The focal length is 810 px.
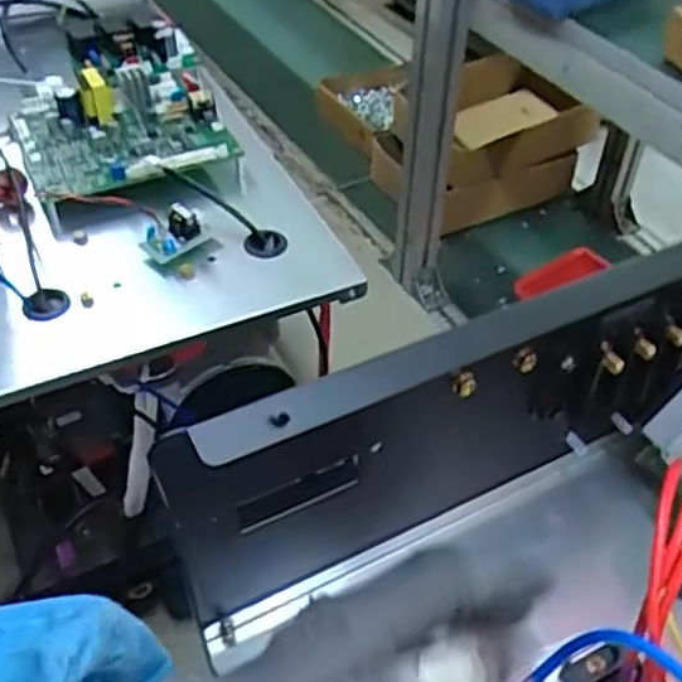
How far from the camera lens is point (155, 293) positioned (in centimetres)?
55.8

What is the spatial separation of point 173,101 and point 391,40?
4.214ft

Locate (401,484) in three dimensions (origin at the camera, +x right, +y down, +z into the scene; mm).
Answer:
(28, 66, 371)

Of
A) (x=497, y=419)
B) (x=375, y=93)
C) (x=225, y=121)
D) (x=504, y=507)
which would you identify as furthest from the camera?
(x=375, y=93)

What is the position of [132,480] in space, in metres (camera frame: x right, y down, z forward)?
(-0.160, 0.108, 0.634)

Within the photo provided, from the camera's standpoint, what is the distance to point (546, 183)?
1191 mm

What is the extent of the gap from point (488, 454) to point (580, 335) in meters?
0.08

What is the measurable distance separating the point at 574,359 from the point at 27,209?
44.5cm

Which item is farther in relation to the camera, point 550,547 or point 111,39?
point 111,39

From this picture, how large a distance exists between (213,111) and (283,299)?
0.20 m

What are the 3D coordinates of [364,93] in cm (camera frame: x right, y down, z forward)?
(4.1, -42.0, 138.0)

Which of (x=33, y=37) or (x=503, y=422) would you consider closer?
(x=503, y=422)

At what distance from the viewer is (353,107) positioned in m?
1.37

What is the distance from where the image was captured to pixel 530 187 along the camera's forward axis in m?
1.18

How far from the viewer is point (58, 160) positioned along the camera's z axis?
61.3cm

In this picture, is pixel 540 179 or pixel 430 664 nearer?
pixel 430 664

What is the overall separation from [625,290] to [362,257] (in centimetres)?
79.3

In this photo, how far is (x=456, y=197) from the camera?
112.7 centimetres

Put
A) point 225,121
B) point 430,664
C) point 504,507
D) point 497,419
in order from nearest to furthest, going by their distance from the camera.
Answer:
point 430,664 → point 497,419 → point 504,507 → point 225,121

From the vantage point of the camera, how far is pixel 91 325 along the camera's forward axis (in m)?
0.55

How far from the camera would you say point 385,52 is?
73.57 inches

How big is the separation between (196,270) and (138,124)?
156mm

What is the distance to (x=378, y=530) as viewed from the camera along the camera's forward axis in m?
0.40
